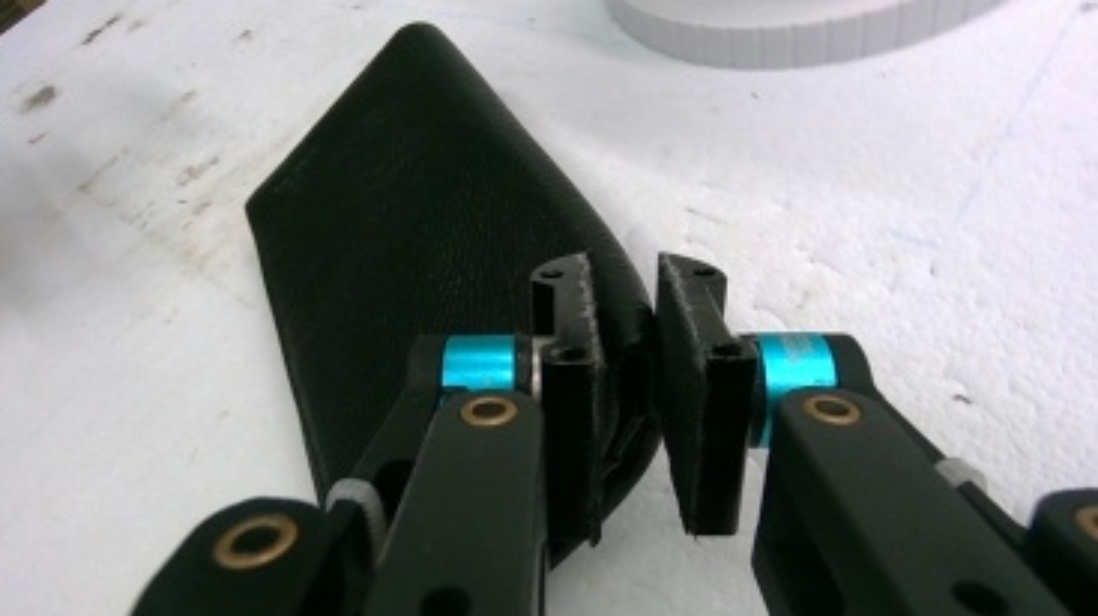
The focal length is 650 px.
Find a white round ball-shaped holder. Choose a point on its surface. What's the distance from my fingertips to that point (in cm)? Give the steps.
Where the fingertips would meet: pixel (622, 383), depth ≈ 11.2 cm
White round ball-shaped holder: pixel (749, 28), depth ≈ 20.6 cm
Forward = object depth - fingertip depth = 20.6 - 11.2 = 9.4 cm
Right of the fingertips ≈ 4.8 cm
Down from the fingertips ≈ -10.8 cm
Distance = √(forward² + right² + down²) = √(9.4² + 4.8² + (-10.8)²) = 15.1 cm
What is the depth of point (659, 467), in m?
0.150
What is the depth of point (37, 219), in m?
0.314
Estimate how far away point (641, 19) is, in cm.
23.2
